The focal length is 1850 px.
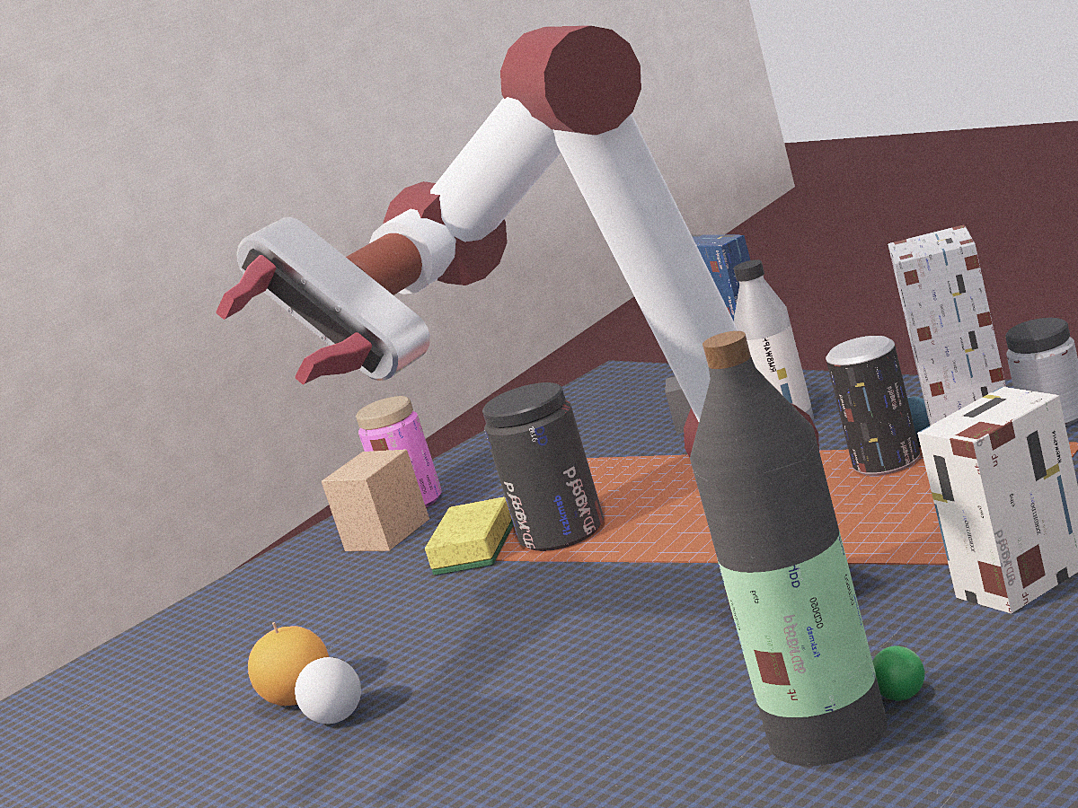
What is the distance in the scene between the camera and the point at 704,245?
2065mm

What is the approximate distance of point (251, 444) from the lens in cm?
473.5

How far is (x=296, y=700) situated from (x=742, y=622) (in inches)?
18.31

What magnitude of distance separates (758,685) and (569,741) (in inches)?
7.83

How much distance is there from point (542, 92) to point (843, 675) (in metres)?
0.473

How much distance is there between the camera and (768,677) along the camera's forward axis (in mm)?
1300

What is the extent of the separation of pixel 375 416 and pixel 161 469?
260.3 centimetres

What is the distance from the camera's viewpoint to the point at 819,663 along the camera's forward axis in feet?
4.212

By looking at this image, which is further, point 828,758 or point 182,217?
point 182,217

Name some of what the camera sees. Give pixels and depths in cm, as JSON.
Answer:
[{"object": "box", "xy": [947, 320], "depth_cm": 169.5}]

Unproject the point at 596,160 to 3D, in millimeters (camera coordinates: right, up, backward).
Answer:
(44, 185, -1397)

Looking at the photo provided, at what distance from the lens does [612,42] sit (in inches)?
53.71

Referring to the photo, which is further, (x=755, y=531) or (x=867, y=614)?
(x=867, y=614)

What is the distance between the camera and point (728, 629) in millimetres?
1553

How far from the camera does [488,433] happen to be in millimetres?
1806

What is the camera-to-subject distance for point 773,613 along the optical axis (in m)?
1.275

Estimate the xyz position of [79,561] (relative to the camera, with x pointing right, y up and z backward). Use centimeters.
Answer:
(-107.2, -36.8, -430.5)

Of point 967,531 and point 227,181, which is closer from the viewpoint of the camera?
point 967,531
